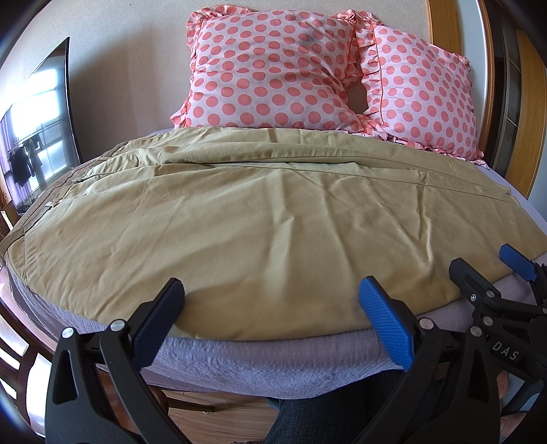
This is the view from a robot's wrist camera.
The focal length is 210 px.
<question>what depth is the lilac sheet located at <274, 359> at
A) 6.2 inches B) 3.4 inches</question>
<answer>B</answer>
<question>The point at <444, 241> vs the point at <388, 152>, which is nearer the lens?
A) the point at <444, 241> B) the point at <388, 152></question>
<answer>A</answer>
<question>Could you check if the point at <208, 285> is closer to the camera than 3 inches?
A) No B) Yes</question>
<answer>A</answer>
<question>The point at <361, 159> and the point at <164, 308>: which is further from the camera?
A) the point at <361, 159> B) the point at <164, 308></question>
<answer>A</answer>
